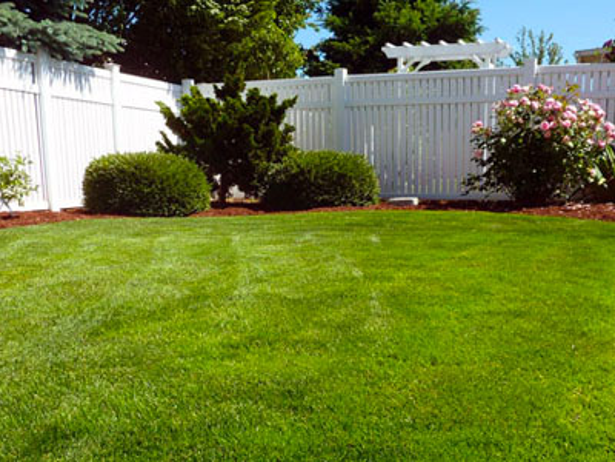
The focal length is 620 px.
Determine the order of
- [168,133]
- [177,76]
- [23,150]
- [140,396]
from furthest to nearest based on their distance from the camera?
[177,76]
[168,133]
[23,150]
[140,396]

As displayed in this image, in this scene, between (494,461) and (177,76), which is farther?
(177,76)

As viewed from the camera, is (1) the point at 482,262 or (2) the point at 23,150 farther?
(2) the point at 23,150

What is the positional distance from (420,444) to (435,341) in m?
0.87

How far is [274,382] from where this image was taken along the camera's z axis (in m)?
2.43

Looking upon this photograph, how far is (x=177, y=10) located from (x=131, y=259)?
9.82 m

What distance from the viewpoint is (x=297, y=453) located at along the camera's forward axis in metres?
1.96

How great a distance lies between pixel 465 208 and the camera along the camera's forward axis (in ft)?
27.3

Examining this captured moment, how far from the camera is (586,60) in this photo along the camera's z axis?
645 inches

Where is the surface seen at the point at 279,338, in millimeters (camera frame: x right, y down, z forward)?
(-132, 498, 2906)

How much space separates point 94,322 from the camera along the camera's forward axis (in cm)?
321

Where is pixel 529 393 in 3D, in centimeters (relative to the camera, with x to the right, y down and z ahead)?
(83, 60, 229)

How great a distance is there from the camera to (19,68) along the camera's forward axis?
25.2 feet

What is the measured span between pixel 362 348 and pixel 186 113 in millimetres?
6915

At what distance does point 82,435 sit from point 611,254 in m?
3.99

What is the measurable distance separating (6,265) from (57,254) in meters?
0.42

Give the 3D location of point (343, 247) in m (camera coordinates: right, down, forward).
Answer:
(0.30, 0.13, 5.08)

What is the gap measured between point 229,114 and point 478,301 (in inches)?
246

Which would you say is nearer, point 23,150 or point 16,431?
point 16,431

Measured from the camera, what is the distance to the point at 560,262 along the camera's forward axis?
14.3 ft

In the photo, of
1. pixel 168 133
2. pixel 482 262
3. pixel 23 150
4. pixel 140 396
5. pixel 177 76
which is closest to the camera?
pixel 140 396

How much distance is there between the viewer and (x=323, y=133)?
10.6m

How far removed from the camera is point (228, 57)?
14.7 m
